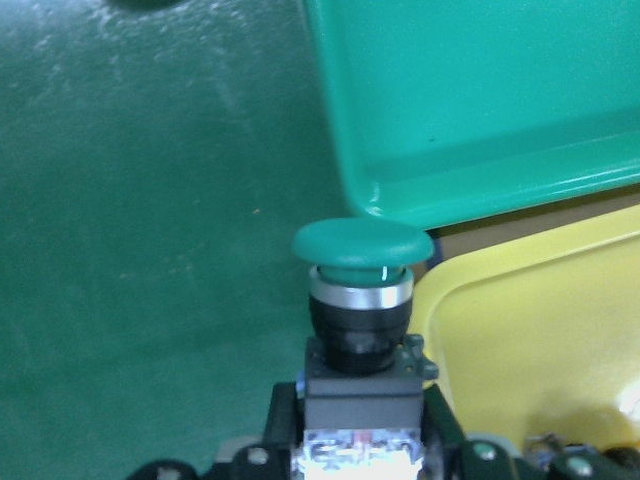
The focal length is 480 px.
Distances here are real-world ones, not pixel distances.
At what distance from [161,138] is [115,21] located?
0.039 m

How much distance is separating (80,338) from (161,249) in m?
0.044

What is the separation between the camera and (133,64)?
15.5 cm

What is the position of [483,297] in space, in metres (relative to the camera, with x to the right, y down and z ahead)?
(0.087, 0.031, 0.257)

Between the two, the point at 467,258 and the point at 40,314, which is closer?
the point at 40,314

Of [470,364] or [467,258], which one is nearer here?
[467,258]

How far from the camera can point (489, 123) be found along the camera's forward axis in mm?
238

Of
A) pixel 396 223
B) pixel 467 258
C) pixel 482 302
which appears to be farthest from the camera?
pixel 482 302

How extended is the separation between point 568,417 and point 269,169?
234 mm

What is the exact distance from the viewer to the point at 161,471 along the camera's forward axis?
104 mm

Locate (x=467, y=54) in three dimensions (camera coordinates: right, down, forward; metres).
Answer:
(0.070, -0.089, 0.230)

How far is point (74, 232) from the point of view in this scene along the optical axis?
0.164 m

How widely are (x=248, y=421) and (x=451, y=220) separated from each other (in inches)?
4.90

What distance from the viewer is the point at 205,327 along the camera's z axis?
175mm

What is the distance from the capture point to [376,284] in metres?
0.132

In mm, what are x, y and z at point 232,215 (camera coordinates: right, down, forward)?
(-30, -9, 168)

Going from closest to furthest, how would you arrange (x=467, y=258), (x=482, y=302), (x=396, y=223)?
(x=396, y=223), (x=467, y=258), (x=482, y=302)

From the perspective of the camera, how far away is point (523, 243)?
0.731 ft

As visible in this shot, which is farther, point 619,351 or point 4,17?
point 619,351

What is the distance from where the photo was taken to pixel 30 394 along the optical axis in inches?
6.85

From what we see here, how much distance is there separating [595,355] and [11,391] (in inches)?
11.21

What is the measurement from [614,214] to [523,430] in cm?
13.5

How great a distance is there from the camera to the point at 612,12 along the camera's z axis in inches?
9.10
